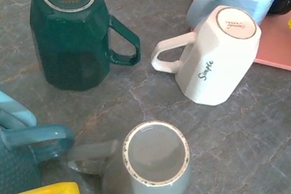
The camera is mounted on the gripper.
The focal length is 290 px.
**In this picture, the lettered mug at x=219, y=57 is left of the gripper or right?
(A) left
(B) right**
(B)

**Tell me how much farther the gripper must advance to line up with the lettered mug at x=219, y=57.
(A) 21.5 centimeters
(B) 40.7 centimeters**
(A)

